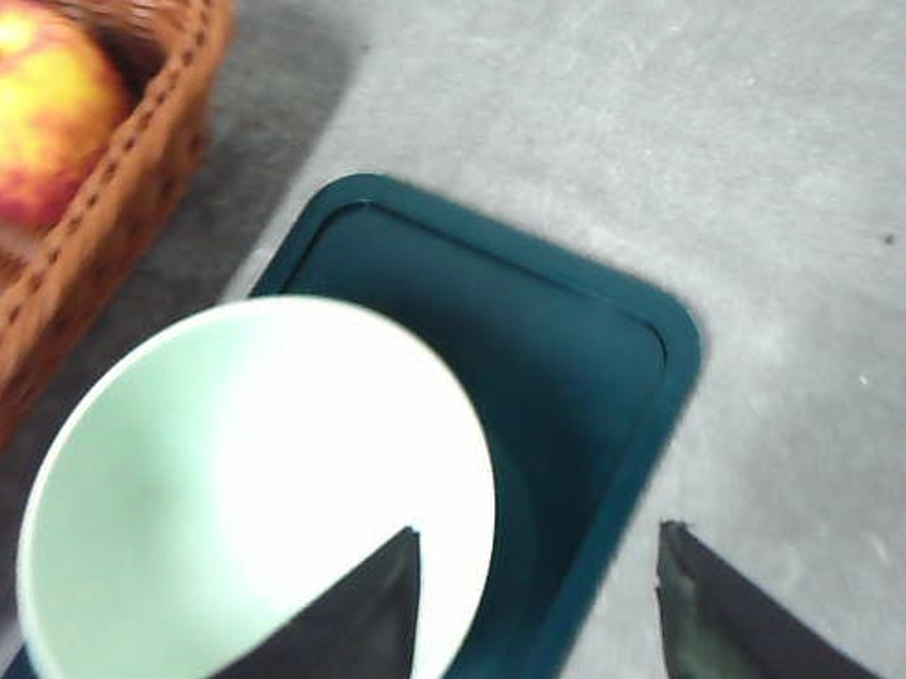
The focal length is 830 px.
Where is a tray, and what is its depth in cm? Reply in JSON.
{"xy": [576, 358], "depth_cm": 29.6}
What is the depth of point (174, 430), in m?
0.267
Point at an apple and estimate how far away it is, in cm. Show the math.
Pixel: (30, 96)
Edge pixels: (30, 0), (30, 224)
Apparent span = 224 - 0 = 224 px
Physical span ~ 7.5 cm
Distance = focal length * physical span / apparent span = 830 * 7.5 / 224 = 27.8 cm
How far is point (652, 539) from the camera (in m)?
0.277
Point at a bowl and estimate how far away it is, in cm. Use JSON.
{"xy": [275, 432], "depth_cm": 28.5}
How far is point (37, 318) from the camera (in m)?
0.257
